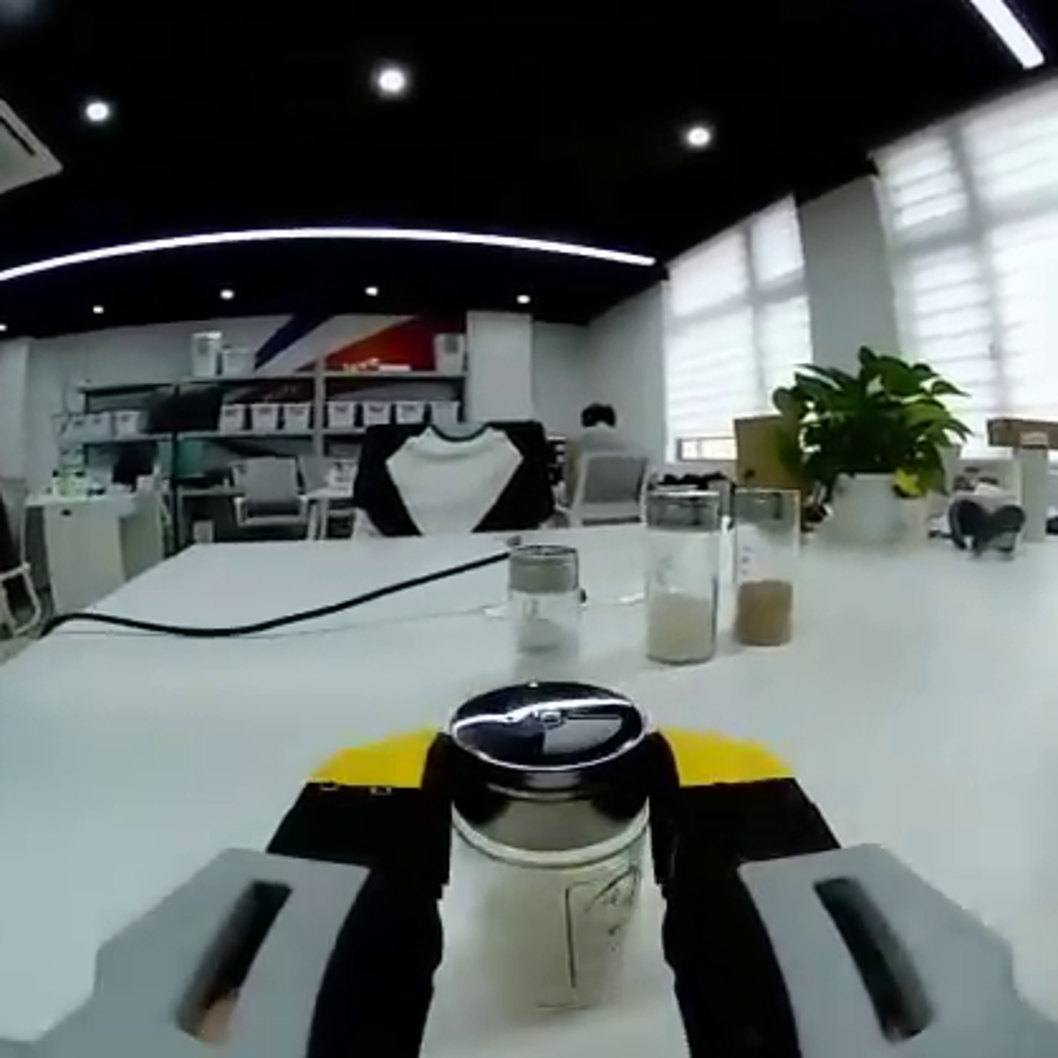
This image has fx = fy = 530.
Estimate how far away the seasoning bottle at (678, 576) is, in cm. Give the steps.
True span ~ 5.2 cm
Opposite edges: (647, 576), (718, 576)
Apparent span = 718 - 647 = 71 px
Depth = focal length * true span / apparent span = 530 * 5.2 / 71 = 38.8 cm
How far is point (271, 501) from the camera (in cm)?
392.3
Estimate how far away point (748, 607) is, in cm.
39.8
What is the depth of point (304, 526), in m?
3.89
